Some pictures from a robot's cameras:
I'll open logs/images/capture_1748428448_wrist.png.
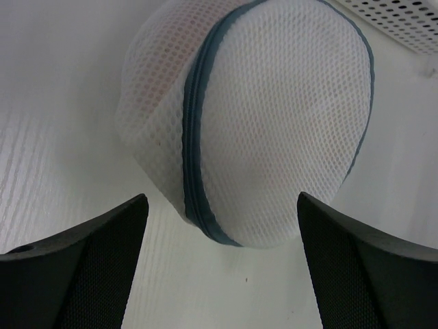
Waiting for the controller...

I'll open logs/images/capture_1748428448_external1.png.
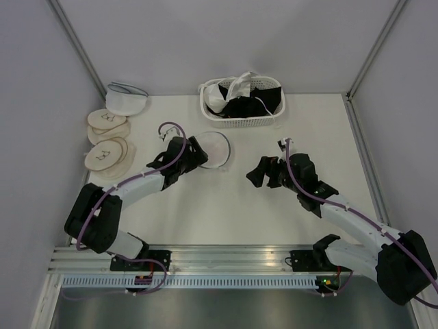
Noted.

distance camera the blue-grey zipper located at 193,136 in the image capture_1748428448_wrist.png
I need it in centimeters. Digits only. 12.1
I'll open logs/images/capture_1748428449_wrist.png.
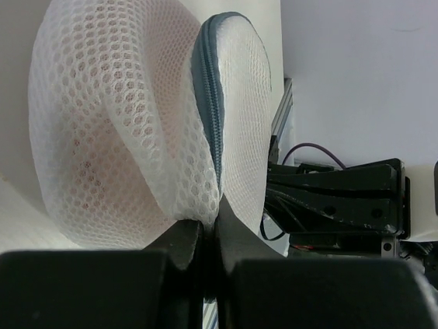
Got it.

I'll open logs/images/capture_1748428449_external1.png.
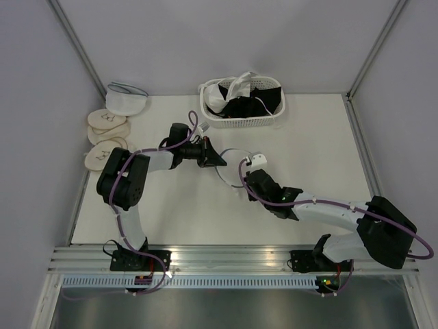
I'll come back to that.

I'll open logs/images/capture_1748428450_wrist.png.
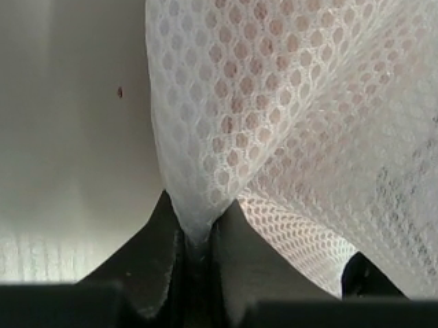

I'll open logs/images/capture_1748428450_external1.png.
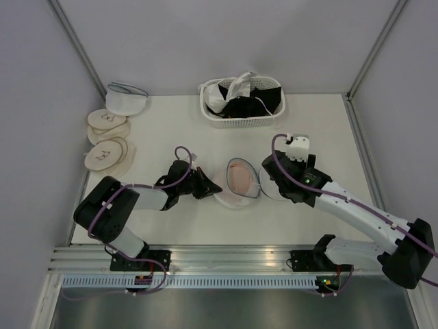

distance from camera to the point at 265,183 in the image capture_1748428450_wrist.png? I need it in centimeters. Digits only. 13.7
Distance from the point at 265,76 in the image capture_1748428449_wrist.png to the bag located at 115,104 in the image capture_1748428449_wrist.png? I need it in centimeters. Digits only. 12.8
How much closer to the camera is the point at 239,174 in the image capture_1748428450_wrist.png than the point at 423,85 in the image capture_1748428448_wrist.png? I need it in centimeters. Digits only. 27.0
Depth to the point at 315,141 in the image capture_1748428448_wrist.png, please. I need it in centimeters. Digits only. 19.7
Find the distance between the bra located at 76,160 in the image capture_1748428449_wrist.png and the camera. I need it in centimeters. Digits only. 13.0
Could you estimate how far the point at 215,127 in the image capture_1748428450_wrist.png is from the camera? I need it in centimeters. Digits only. 10.4
